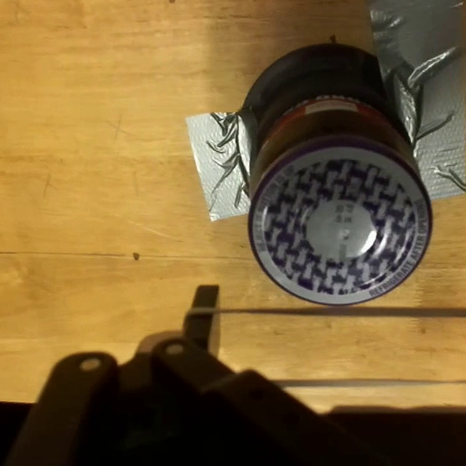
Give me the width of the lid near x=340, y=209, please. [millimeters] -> About 64 millimeters.
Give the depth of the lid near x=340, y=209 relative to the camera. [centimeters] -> About 16.8 centimeters.
